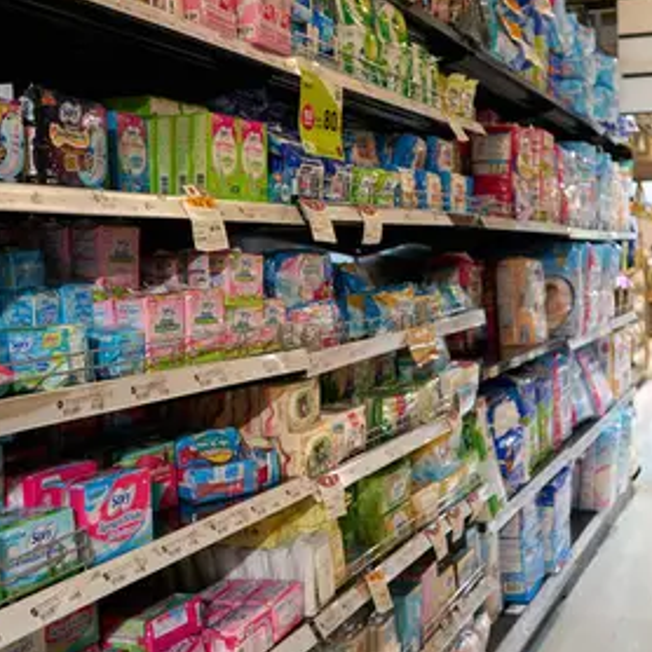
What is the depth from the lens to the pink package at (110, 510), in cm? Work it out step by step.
Opposite edges: (68, 504), (150, 474)
Real size parallel to the image plane ≈ 15.2 cm
Apparent size = √((150 − 68)² + (504 − 474)²) = 87 px
Focal length ≈ 980 px
Depth = focal length × real size ÷ apparent size = 980 × 15.2 ÷ 87 = 171.2 cm
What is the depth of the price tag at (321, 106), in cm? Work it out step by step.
Opposite edges: (317, 68), (317, 155)
Real size parallel to the image plane ≈ 20.0 cm
Apparent size = 155 − 68 = 87 px
Depth = focal length × real size ÷ apparent size = 980 × 20.0 ÷ 87 = 225.3 cm
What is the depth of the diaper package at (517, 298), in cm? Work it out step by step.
Opposite edges: (519, 256), (523, 349)
Real size parallel to the image plane ≈ 37.0 cm
Apparent size = √((523 − 519)² + (349 − 256)²) = 93 px
Depth = focal length × real size ÷ apparent size = 980 × 37.0 ÷ 93 = 389.9 cm
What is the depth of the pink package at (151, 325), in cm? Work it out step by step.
Opposite edges: (150, 292), (150, 369)
Real size parallel to the image plane ≈ 14.1 cm
Apparent size = 369 − 292 = 77 px
Depth = focal length × real size ÷ apparent size = 980 × 14.1 ÷ 77 = 179.5 cm
